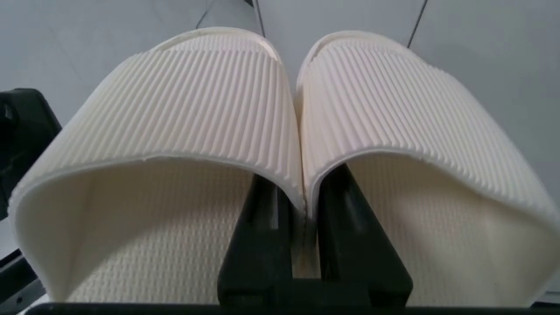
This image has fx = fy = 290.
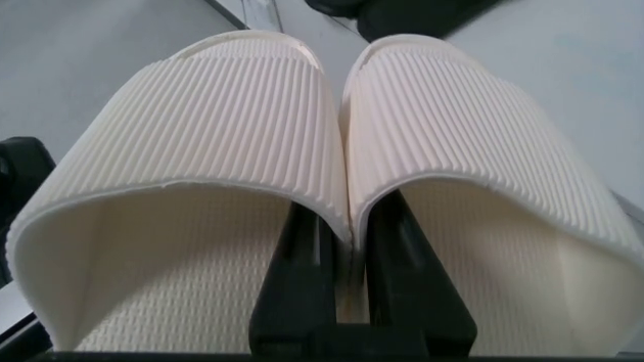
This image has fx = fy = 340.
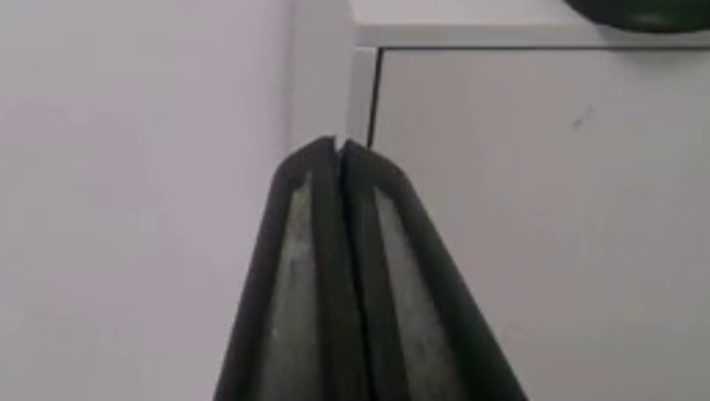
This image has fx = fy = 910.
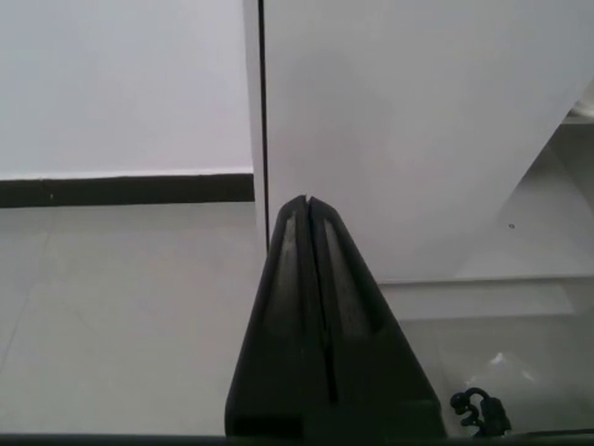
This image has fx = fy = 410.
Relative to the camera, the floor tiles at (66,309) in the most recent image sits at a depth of 692 millimetres.
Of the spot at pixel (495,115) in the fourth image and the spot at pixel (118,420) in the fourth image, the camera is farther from the spot at pixel (118,420) in the fourth image.
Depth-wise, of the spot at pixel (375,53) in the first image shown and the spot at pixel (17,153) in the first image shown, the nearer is the spot at pixel (375,53) in the first image shown.
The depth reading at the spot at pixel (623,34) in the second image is 329 millimetres.
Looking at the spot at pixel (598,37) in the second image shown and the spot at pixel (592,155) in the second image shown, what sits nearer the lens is the spot at pixel (592,155) in the second image shown.
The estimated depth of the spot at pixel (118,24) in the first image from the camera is 1237 millimetres.
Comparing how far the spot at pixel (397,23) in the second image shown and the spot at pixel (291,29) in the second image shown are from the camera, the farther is the spot at pixel (291,29) in the second image shown.
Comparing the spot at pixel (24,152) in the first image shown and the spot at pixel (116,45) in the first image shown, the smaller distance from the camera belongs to the spot at pixel (24,152) in the first image shown.
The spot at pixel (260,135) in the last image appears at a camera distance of 356 millimetres.
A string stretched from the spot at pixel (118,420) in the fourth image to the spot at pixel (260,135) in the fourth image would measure 514 millimetres.
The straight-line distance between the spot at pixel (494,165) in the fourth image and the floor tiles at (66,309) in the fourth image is 700 millimetres.
